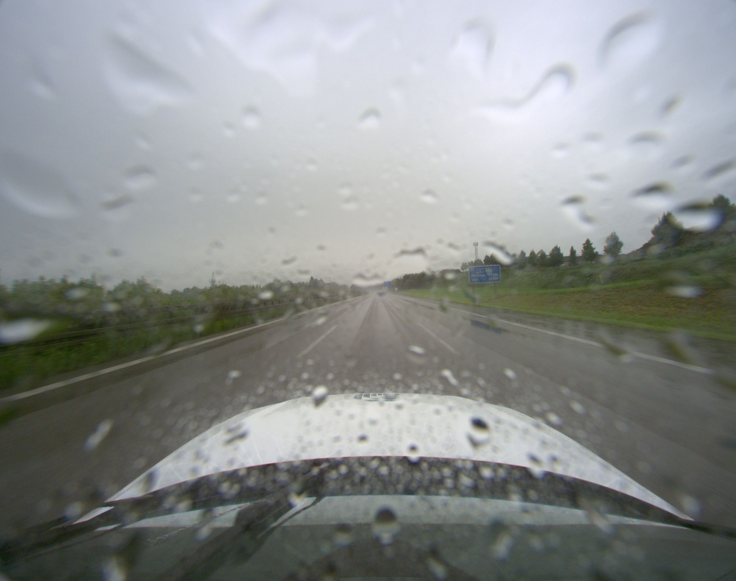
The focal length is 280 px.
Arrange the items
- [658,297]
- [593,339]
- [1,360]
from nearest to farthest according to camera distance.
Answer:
[1,360]
[593,339]
[658,297]

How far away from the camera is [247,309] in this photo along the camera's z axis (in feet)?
47.2

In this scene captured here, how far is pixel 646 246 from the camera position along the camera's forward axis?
61953 mm

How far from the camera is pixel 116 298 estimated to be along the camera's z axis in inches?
286

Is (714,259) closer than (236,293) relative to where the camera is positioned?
No

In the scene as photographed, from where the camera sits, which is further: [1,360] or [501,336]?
[501,336]

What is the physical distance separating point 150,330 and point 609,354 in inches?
459

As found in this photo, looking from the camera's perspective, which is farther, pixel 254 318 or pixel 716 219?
pixel 716 219

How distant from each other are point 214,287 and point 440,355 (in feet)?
37.1

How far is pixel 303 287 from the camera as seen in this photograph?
25.5m

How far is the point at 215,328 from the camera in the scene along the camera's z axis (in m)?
10.9

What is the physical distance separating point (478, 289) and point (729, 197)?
33.1 m

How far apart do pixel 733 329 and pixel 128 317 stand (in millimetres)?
19125

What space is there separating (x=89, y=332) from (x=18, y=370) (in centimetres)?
171

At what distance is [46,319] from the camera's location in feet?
18.7

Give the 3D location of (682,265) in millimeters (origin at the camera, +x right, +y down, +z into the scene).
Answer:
(35154, -2603, 31316)

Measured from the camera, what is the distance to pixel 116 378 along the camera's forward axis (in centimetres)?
665

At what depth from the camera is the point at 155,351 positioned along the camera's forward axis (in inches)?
303

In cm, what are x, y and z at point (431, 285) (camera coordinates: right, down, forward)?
(687, -38, 3234)

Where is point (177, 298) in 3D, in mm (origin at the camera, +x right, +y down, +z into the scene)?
(-8848, 422, 12432)

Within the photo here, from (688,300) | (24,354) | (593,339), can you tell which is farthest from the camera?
(688,300)

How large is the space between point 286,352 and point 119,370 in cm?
332

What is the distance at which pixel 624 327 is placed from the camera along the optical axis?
1013cm
